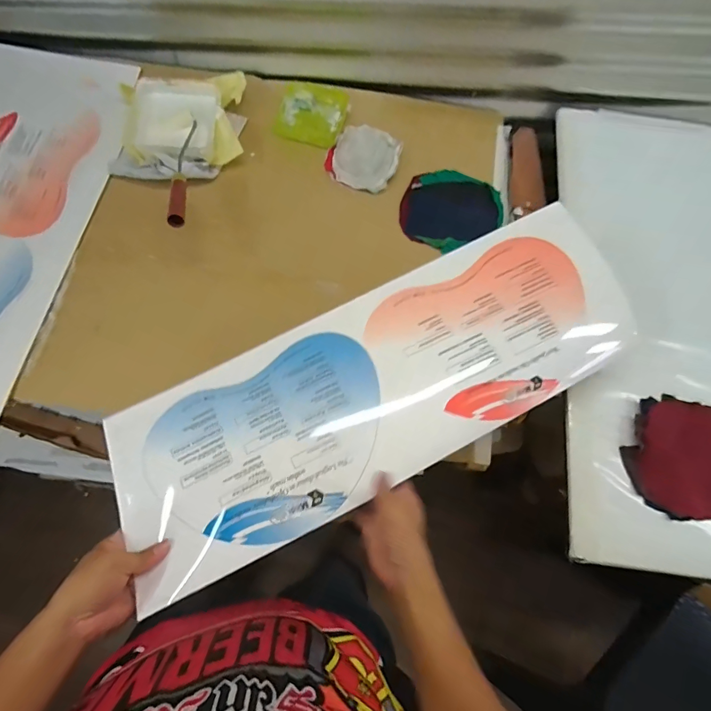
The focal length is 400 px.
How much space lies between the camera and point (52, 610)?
37.7cm

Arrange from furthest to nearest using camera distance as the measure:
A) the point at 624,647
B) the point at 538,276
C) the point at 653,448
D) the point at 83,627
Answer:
the point at 624,647 → the point at 653,448 → the point at 538,276 → the point at 83,627

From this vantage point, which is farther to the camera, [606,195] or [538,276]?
[606,195]

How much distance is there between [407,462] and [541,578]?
94.0cm

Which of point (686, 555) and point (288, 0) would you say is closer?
point (686, 555)

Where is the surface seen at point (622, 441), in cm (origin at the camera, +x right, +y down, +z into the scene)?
(39.7, 12.7, 59.8)

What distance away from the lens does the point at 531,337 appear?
51.8 cm

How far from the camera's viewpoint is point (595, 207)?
77.8cm

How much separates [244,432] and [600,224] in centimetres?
74.8

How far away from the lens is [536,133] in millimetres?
840

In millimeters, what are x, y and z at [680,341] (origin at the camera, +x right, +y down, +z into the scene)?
(543, -23, 672)

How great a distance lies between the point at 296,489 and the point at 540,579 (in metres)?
1.008

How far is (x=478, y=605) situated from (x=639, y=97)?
4.467ft

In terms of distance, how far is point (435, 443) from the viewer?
482 mm

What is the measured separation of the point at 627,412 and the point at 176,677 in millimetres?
646

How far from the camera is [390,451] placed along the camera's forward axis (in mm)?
474

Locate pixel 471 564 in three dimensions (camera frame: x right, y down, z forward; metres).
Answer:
(0.356, 0.642, 1.233)

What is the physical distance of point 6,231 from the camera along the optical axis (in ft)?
2.344

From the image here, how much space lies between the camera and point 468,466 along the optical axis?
2.094 ft

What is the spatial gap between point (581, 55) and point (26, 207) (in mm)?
1111

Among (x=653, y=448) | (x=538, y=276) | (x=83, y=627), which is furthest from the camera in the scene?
(x=653, y=448)

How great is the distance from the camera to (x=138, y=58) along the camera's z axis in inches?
33.64
